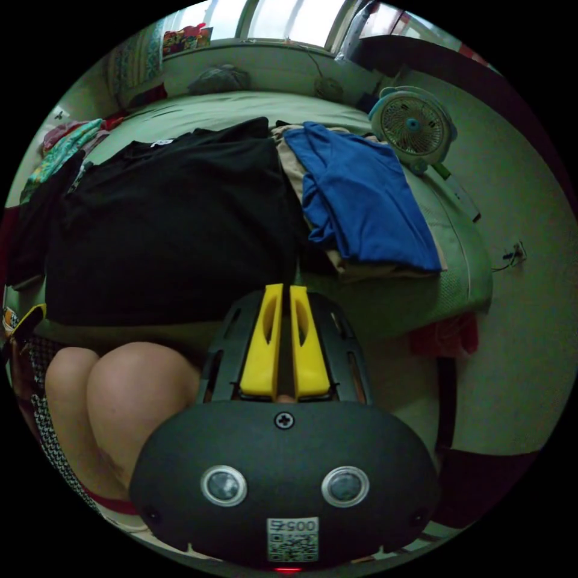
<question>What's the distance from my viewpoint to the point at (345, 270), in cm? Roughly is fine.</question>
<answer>18 cm</answer>
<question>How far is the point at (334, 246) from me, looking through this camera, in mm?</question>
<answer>189 mm</answer>
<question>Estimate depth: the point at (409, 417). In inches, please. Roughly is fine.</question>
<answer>28 in</answer>
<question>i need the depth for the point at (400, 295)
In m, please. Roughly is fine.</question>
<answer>0.26 m</answer>
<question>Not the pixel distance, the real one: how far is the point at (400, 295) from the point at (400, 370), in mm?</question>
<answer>847 mm</answer>
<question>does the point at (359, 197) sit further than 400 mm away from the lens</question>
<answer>Nope</answer>
